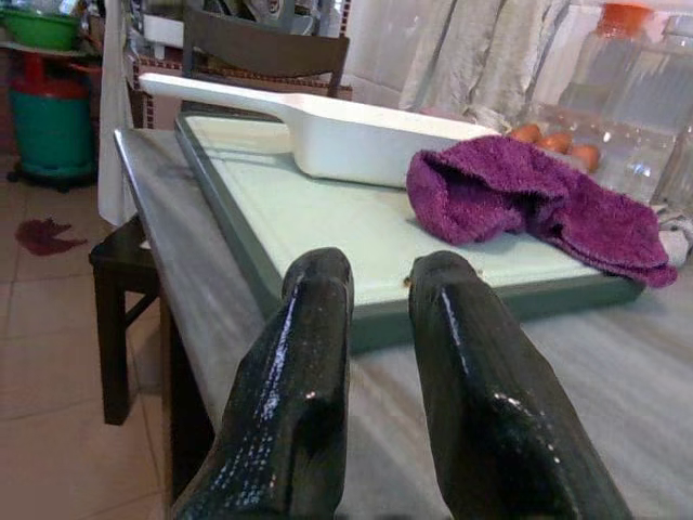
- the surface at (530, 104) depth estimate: 81 cm
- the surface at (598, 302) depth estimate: 29 cm
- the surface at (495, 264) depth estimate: 26 cm
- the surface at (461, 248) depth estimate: 27 cm
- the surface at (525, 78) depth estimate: 83 cm
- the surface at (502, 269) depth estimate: 26 cm
